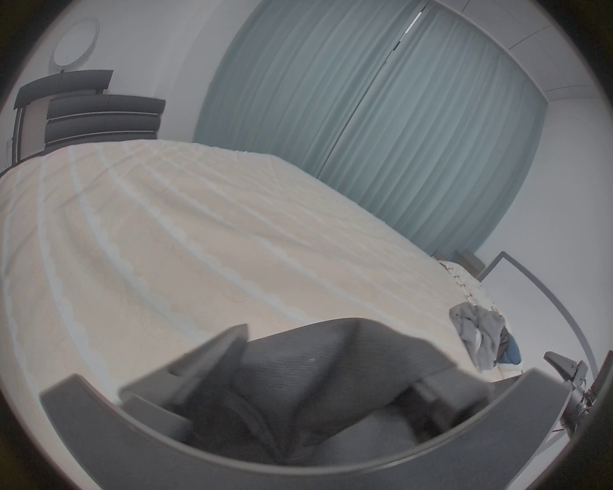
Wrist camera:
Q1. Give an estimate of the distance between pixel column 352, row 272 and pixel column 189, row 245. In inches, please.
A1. Roughly 10.4 inches.

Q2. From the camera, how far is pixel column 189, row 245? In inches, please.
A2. I'd estimate 6.7 inches.

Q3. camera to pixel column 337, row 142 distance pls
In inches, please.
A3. 47.2 inches, roughly.

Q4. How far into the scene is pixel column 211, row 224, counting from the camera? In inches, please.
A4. 8.5 inches from the camera.

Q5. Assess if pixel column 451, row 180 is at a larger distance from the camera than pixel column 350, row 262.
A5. Yes

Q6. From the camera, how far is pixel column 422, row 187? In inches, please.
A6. It's roughly 44.8 inches from the lens.

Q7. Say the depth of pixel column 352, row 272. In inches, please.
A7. About 11.9 inches from the camera.

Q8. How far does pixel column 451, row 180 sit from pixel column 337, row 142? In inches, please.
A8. My estimate is 39.8 inches.

